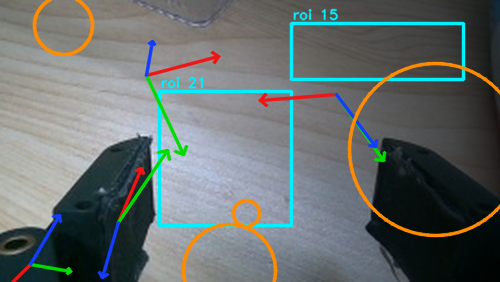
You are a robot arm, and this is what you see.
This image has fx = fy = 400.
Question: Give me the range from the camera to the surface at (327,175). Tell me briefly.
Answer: Roughly 14.2 cm from the viewpoint.

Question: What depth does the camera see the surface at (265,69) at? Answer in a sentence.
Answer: I'd estimate 16.8 cm.

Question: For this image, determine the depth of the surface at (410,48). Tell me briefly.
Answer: About 17.5 cm from the camera.

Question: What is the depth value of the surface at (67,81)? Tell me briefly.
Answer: About 16.4 cm.

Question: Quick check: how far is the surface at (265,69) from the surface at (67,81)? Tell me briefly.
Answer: Close to 8.2 cm.

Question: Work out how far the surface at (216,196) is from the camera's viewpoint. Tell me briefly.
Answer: About 13.7 cm from the camera.

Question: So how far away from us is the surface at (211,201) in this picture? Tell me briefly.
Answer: Around 13.6 cm.

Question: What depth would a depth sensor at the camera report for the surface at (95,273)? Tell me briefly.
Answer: Maybe 6.8 cm.

